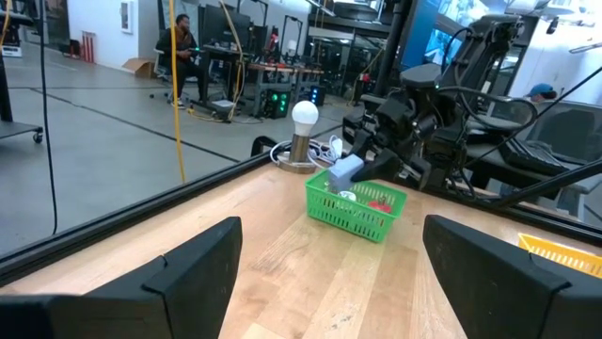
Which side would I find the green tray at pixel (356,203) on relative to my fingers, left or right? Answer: Right.
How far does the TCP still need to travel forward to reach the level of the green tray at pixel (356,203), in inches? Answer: 12.4 in.
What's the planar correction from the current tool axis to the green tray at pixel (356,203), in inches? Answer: 2.6 in to the right, then 5.7 in down.
